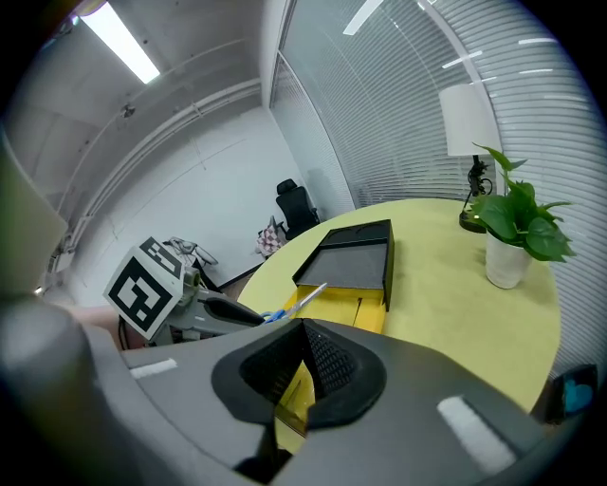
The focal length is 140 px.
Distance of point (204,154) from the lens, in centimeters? 182.1 centimeters
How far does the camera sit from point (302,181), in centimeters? 226.4 centimeters
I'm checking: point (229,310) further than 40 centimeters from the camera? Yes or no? no
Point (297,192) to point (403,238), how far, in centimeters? 198.8 centimeters
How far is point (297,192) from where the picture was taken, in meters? 2.164 meters
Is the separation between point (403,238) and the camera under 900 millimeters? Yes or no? yes
